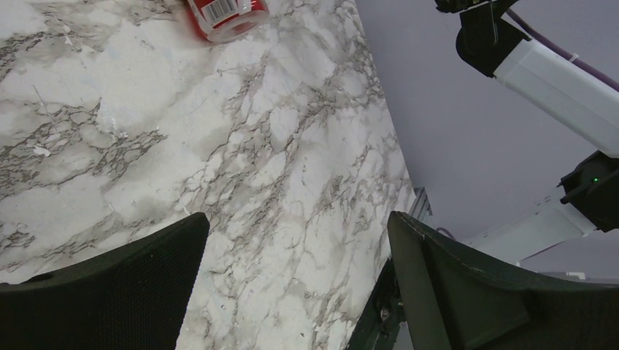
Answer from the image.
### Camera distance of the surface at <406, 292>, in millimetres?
125 mm.

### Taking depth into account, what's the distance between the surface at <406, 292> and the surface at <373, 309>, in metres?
0.470 m.

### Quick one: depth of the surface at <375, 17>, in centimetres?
70.3 cm.

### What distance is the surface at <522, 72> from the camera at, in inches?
14.7 in.

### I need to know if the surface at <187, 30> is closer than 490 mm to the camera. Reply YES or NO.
YES.

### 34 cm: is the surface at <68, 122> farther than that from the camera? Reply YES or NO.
NO.

